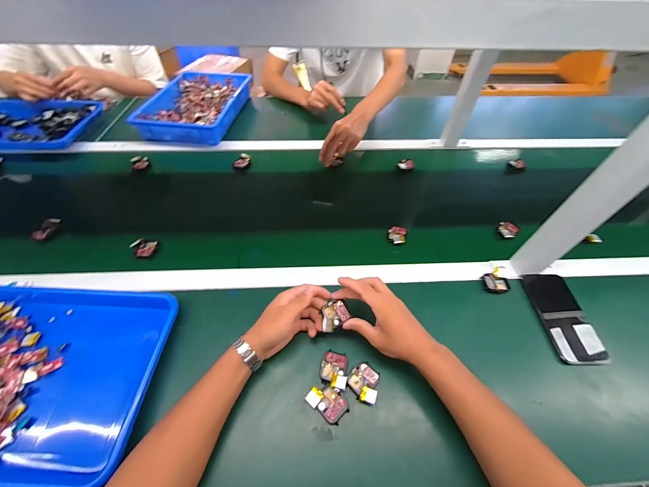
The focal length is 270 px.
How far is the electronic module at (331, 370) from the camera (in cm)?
41.5
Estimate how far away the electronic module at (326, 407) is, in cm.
38.9
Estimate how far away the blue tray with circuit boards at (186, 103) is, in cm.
86.6
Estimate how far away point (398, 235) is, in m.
0.576
